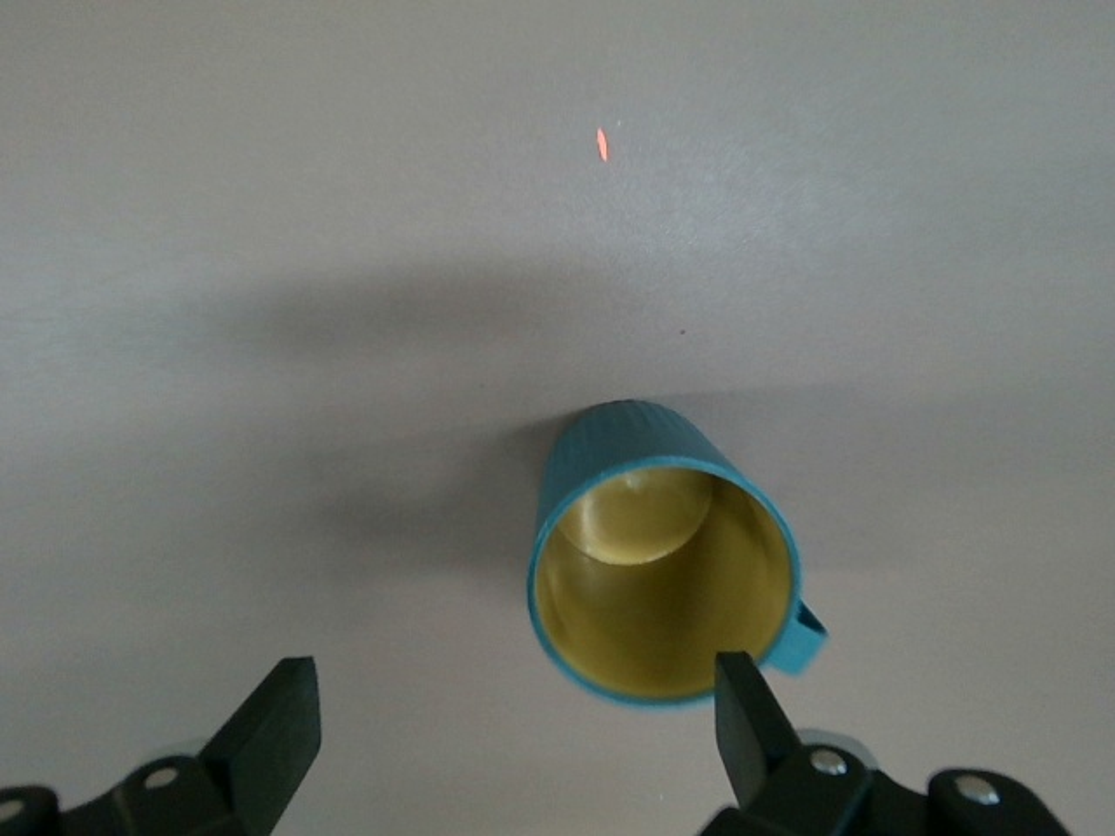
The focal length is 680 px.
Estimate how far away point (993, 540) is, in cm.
30.4
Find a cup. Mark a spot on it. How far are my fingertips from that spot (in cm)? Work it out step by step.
Where the fingertips would meet: pixel (517, 666), depth ≈ 16.4 cm
Cup: pixel (664, 558), depth ≈ 30.3 cm
Ahead = object depth - fingertip depth = 30.3 - 16.4 = 13.9 cm
Right of the fingertips ≈ 5.7 cm
Down from the fingertips ≈ 0.2 cm
Total distance = sqrt(ahead^2 + right^2 + down^2) = sqrt(13.9^2 + 5.7^2 + 0.2^2) = 15.0 cm
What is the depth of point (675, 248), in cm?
27.5
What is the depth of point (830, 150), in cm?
26.7
